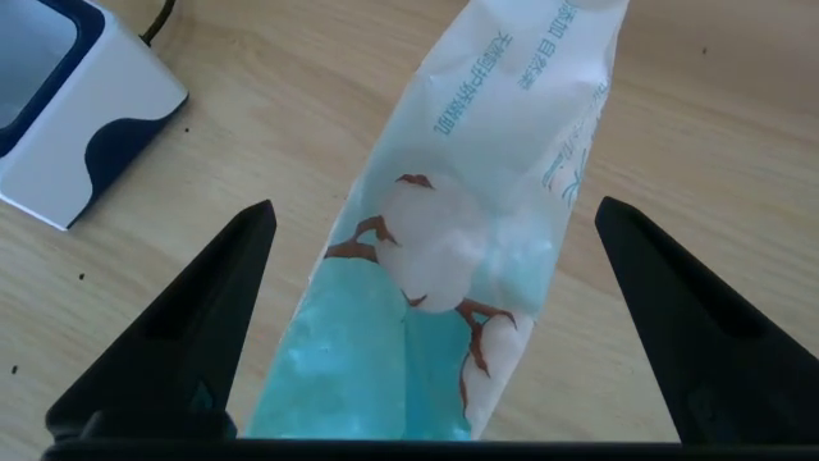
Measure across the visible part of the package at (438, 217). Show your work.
Real size ≈ 8.0 cm
Edge pixels: (357, 181), (554, 270)
Size in the image = √((554 − 357)² + (270 − 181)²) = 216 px
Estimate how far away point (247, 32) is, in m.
0.290
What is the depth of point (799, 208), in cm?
24.3
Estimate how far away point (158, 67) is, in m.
0.238
